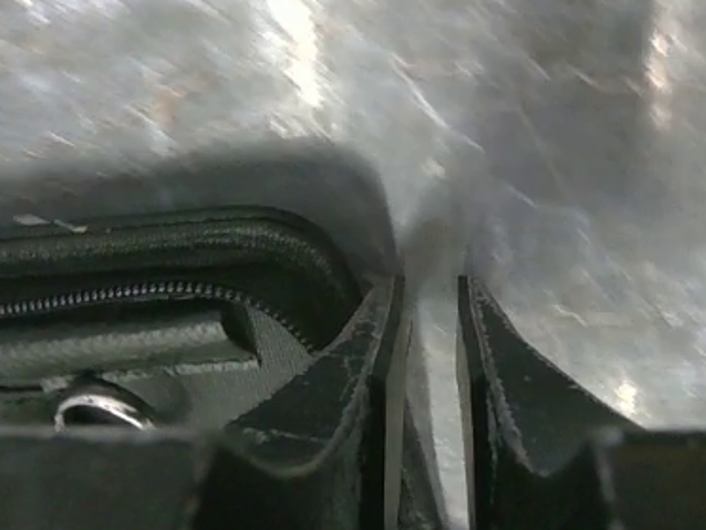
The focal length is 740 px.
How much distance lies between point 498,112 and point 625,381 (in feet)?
0.216

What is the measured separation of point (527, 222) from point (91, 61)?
8.7 centimetres

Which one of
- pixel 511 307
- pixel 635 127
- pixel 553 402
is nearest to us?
pixel 553 402

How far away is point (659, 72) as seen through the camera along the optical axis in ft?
0.383

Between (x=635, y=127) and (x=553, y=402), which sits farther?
(x=635, y=127)

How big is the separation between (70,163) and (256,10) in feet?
0.178

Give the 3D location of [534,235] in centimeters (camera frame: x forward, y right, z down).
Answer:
(14.0, 3.5, -0.6)

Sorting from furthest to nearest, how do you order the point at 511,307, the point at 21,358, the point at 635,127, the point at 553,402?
the point at 21,358
the point at 511,307
the point at 635,127
the point at 553,402

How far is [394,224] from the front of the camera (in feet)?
0.479

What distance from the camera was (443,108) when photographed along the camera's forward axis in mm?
130

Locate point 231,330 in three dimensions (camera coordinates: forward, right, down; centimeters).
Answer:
(15.3, -2.3, 1.3)

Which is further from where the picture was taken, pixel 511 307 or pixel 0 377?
pixel 0 377

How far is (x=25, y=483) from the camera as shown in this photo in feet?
0.119

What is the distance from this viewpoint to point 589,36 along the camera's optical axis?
116 millimetres

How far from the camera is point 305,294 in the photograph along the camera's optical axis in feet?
0.491

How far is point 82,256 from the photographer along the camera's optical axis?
0.529 ft

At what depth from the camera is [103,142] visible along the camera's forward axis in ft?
0.498

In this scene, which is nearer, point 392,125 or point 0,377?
point 392,125

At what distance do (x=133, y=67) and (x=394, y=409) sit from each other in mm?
80

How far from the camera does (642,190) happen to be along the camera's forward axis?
12.9cm

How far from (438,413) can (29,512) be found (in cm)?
14.2

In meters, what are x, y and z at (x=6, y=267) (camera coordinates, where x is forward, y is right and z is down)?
(0.168, -0.073, 0.000)

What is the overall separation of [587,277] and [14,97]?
0.118m
